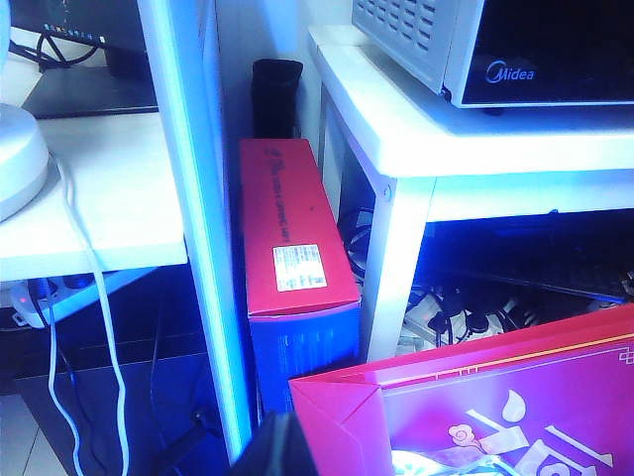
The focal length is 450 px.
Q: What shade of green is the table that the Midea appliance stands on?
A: White
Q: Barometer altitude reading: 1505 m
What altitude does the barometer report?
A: The barometer reports an altitude of 1505 m.
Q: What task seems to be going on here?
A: Possibly reaching toward the boxes
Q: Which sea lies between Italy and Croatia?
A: The Adriatic Sea lies between Italy and Croatia.
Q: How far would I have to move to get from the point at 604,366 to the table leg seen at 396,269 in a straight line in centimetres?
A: 23.6 cm
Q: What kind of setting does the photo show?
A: It shows a cluttered indoor space with furniture, boxes and loose cables.
